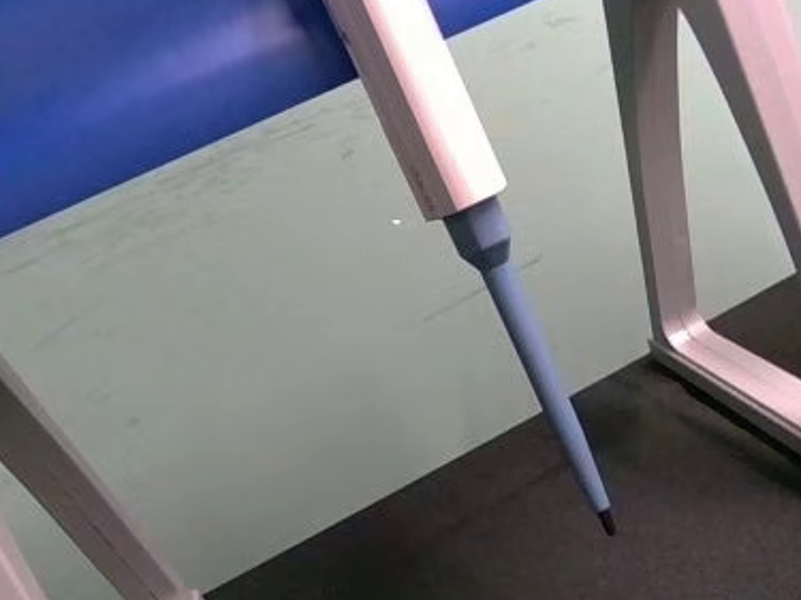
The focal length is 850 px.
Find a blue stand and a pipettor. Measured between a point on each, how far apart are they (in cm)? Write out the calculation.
Blue stand: at (169, 39), depth ≈ 23.7 cm
Pipettor: at (383, 28), depth ≈ 21.6 cm
Difference across the image ≈ 6.2 cm
Depth difference = 23.7 − 21.6 = 2.1 cm
Total distance = √(difference across the image² + depth difference²) = √(6.2² + 2.1²) = 6.5 cm
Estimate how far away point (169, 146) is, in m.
0.248
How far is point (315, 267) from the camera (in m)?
0.667
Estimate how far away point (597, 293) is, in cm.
76.1
